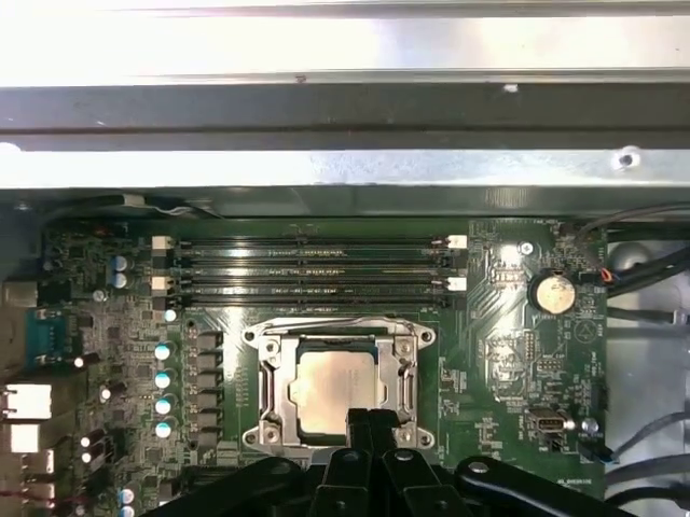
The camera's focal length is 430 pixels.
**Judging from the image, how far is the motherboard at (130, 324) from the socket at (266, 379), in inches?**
3.2 in

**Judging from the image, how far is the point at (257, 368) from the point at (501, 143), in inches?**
7.4 in

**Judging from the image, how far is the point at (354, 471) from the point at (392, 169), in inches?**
2.9 in

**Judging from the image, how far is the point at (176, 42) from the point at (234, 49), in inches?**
1.4 in

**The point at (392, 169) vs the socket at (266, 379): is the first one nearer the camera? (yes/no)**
Yes

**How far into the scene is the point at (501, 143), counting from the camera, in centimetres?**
7.9 cm

